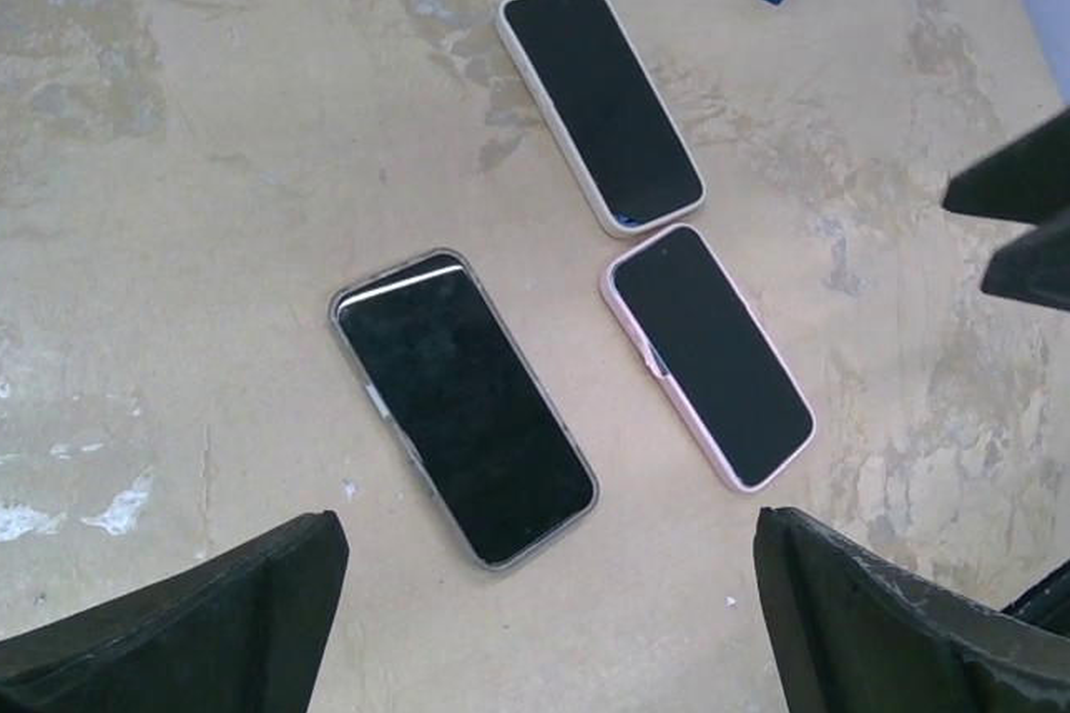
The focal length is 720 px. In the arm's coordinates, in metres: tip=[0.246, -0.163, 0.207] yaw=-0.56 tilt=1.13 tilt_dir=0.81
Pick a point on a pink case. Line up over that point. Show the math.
Pink case: at (693, 421)
Spot straight below the gripper: (392, 561)
Offset right in the image: about 0.156 m
Offset up in the image: about 0.079 m
Image right, in the arm's axes = (cos(yaw), sin(yaw)) = (cos(-0.56), sin(-0.56)) = (0.847, -0.531)
Image up, in the arm's axes = (-sin(yaw), cos(yaw)) = (0.531, 0.847)
Move = offset right * image right + offset up * image up = 0.156 * (0.847, -0.531) + 0.079 * (0.531, 0.847) = (0.174, -0.016) m
New position = tip + move = (0.246, -0.163) + (0.174, -0.016) = (0.420, -0.179) m
Distance to move = sqrt(0.174^2 + (-0.016)^2) = 0.175 m
Lined up before moving (within 0.02 m)? 0.175 >= 0.02, so no
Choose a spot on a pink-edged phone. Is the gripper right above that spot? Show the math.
Pink-edged phone: at (673, 298)
Spot straight below the gripper: (392, 561)
Offset right in the image: about 0.141 m
Offset up in the image: about 0.148 m
Image right, in the arm's axes = (cos(yaw), sin(yaw)) = (cos(-0.56), sin(-0.56)) = (0.847, -0.531)
Image up, in the arm's axes = (-sin(yaw), cos(yaw)) = (0.531, 0.847)
Move = offset right * image right + offset up * image up = 0.141 * (0.847, -0.531) + 0.148 * (0.531, 0.847) = (0.198, 0.050) m
New position = tip + move = (0.246, -0.163) + (0.198, 0.050) = (0.444, -0.113) m
Distance to move = sqrt(0.198^2 + 0.050^2) = 0.204 m
Lined up (within 0.02 m)? 0.204 >= 0.02, so no
